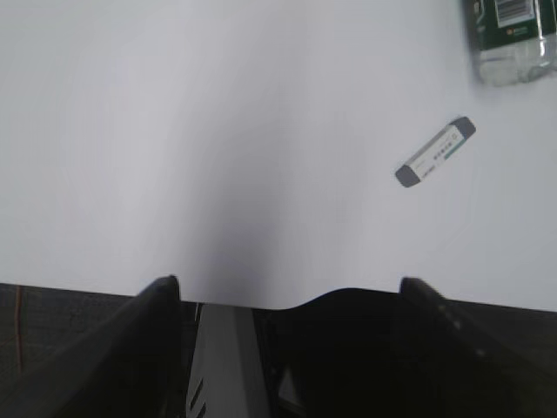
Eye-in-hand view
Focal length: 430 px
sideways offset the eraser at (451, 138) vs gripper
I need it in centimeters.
12.3cm to the right.
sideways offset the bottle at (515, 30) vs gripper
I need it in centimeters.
14.5cm to the right.
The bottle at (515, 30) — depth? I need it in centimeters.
27.1cm.
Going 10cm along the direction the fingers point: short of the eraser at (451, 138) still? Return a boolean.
True
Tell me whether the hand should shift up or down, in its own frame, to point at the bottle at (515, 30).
Up.
